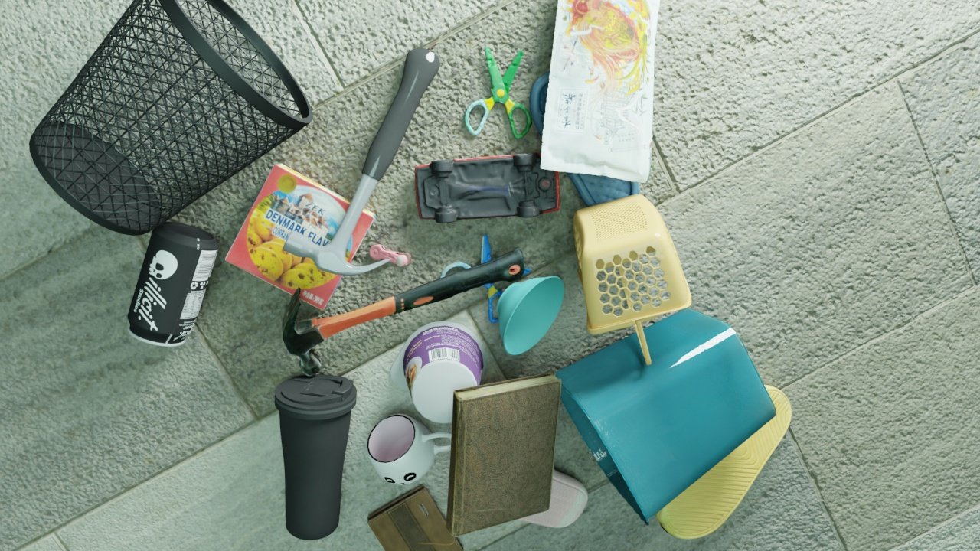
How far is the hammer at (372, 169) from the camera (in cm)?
89.1
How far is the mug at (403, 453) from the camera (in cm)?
96.0
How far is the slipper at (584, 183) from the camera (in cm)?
91.7
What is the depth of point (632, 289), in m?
0.82
